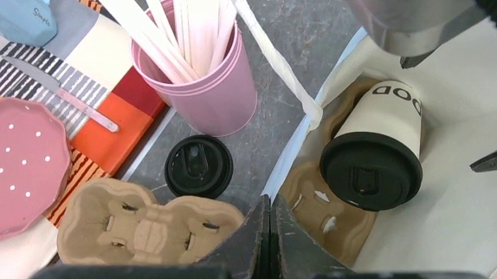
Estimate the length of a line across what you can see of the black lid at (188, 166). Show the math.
Physical span: about 8.6 cm
Endpoints: (164, 166), (232, 166)
Apparent span = 232 - 164 = 68 px
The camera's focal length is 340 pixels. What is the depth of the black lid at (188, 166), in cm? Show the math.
Depth = focal length * physical span / apparent span = 340 * 8.6 / 68 = 43.0 cm
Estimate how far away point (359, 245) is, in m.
0.347
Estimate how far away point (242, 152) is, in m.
0.440
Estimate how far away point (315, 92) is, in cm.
45.3
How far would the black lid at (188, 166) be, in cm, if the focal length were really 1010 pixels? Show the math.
Depth = focal length * physical span / apparent span = 1010 * 8.6 / 68 = 127.7 cm
